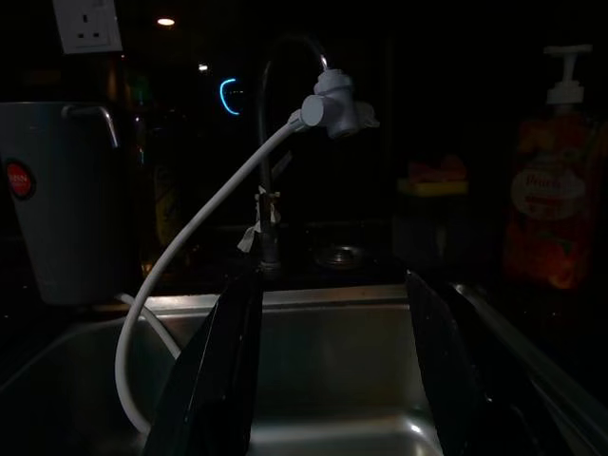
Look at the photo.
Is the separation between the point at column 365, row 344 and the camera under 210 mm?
No
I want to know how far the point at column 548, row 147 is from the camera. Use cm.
Around 43.4 cm
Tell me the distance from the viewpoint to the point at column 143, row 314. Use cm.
Around 48.8 cm
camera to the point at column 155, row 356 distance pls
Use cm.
Around 49.7 cm
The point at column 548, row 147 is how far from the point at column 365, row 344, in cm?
Around 32.1 cm
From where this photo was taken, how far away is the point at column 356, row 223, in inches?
Around 23.8 in
